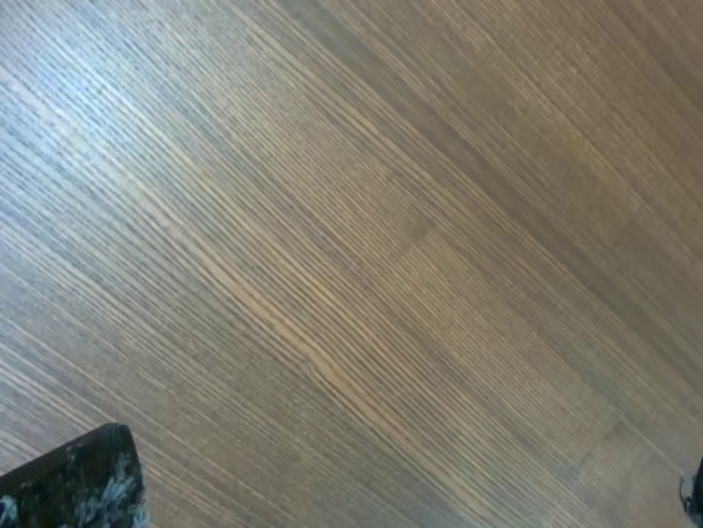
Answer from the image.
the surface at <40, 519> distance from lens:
7.8 centimeters
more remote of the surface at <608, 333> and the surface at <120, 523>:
the surface at <608, 333>
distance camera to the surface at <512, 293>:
31.9 centimeters
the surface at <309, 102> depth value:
29.7 centimeters
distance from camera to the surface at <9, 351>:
27.0 centimeters
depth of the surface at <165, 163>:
28.3 centimeters
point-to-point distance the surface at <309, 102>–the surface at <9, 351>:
17.4 centimeters
